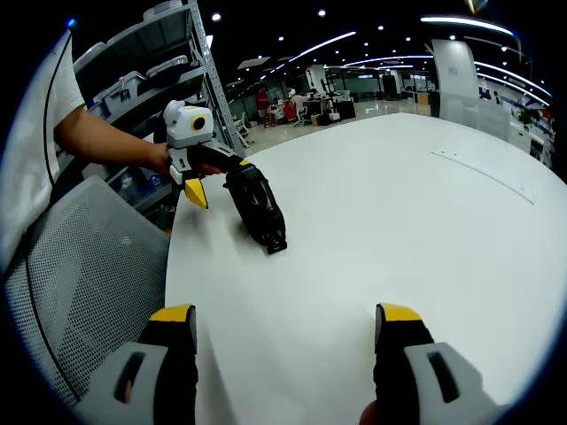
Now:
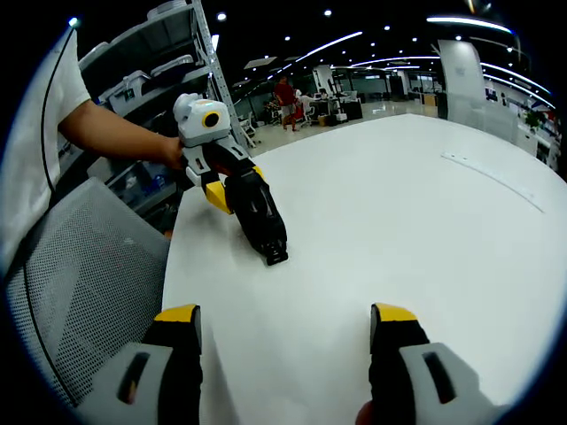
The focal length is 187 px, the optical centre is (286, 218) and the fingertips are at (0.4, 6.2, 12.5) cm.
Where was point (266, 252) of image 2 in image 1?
[266, 242]
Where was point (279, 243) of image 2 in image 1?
[279, 234]
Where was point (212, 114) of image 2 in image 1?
[199, 118]
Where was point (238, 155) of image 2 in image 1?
[228, 153]
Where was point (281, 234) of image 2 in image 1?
[280, 225]
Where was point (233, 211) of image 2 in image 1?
[234, 204]
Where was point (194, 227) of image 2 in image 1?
[194, 222]
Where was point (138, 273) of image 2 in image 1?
[139, 269]
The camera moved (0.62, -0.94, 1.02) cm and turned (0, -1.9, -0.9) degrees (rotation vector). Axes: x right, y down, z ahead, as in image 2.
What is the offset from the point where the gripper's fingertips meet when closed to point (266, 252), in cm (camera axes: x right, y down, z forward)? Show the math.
In image 1: (266, 242)
Lens distortion: small
With the camera's turn undone = (266, 242) rotated by (0, 1.9, 0.9) degrees = (272, 242)
Shift in y = 242 - 252 = -10 px
Pixels from centre = 242 - 218 = 24 px
Depth = (focal length * move down - pixels from centre * move ahead) / shift = (187 * (-0.94) - 24 * 1.02) / (-10) = (-175.78 - 24.48) / (-10) = -200.26 / (-10) = 20.0 cm
Right of the camera = (x - centre x) * depth / focal length = (266 - 286) * 20.0 / 187 = -2.1 cm
Down from the camera = (y - centre y) * depth / focal length = (252 - 218) * 20.0 / 187 = 3.6 cm
From the fingertips = (right, down, depth) - fingertips = (-2.1, 3.6, 20.0) - (0.4, 6.2, 12.5) = (-2.5, -2.6, 7.5) cm
Between the fingers? no
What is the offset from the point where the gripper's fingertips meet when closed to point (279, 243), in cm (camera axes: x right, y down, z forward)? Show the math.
In image 1: (279, 234)
Lens distortion: small
With the camera's turn undone = (279, 234) rotated by (0, 1.9, 0.9) degrees = (285, 234)
Shift in y = 234 - 243 = -9 px, too small to triangulate
Depth by eye ≈ 20.2 cm
Right of the camera = (x - centre x) * depth / focal length = (279 - 286) * 20.2 / 187 = -0.8 cm
Down from the camera = (y - centre y) * depth / focal length = (243 - 218) * 20.2 / 187 = 2.7 cm
From the fingertips = (right, down, depth) - fingertips = (-0.8, 2.7, 20.2) - (0.4, 6.2, 12.5) = (-1.2, -3.5, 7.7) cm
Between the fingers? no
